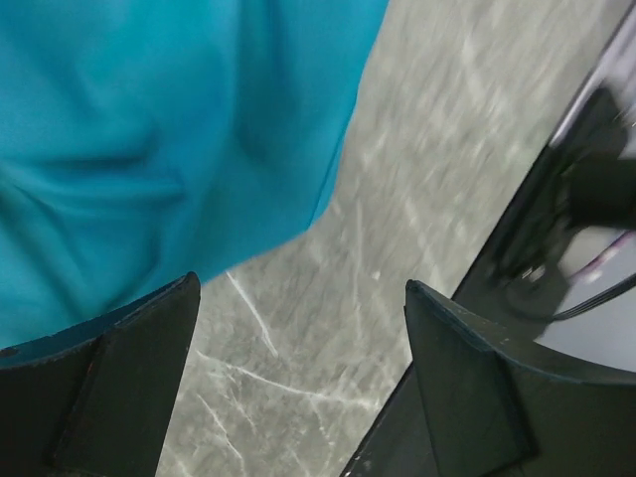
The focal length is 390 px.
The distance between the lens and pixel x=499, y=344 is 85 mm.
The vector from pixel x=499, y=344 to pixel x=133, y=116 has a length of 165 mm.
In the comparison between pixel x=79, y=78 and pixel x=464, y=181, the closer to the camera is pixel x=79, y=78.
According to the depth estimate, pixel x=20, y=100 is 144 mm from the camera.
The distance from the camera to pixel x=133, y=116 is 168 mm.
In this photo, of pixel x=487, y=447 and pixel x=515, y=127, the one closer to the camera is pixel x=487, y=447.
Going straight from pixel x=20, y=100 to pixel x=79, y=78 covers 23 mm.
